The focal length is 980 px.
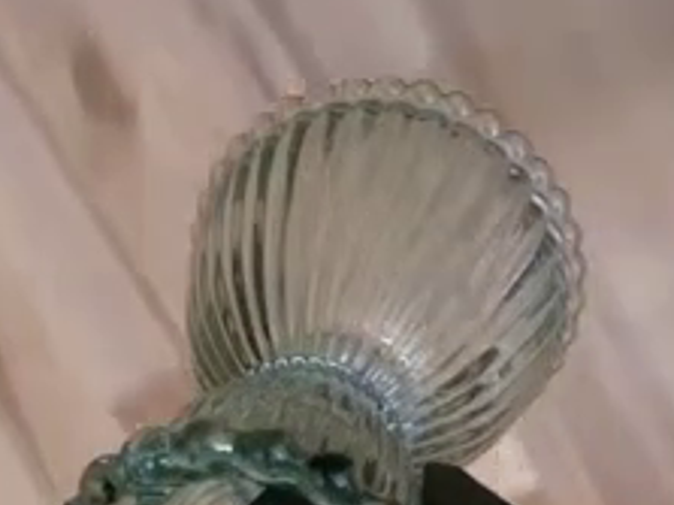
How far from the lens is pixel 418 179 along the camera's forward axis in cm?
13.4

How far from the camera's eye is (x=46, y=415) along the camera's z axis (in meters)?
0.38

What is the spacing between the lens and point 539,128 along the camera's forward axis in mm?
318

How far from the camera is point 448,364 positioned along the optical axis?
0.12 meters

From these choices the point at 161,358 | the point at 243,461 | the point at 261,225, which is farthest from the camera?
the point at 161,358

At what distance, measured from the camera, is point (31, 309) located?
375 mm

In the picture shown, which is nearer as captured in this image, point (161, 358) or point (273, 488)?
point (273, 488)

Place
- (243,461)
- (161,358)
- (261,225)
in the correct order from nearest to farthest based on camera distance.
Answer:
1. (243,461)
2. (261,225)
3. (161,358)

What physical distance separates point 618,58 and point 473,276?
0.667 feet

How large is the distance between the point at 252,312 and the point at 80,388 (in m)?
0.27

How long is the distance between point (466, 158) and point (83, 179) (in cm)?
25.1

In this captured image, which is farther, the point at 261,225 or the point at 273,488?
the point at 261,225

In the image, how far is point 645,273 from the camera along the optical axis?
317mm

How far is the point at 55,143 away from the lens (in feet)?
1.19

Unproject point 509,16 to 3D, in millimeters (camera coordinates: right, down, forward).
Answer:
(53, -73, 316)

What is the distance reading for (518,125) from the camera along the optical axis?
320 mm

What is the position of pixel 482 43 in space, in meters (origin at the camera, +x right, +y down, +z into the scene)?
(0.045, -0.065, 0.319)

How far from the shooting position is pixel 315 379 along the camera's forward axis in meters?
0.10

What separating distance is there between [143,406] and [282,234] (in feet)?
0.84

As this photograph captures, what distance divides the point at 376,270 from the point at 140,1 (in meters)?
0.25

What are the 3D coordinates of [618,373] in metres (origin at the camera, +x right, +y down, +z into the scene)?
(0.092, 0.040, 0.323)

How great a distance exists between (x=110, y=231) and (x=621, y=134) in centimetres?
18.1
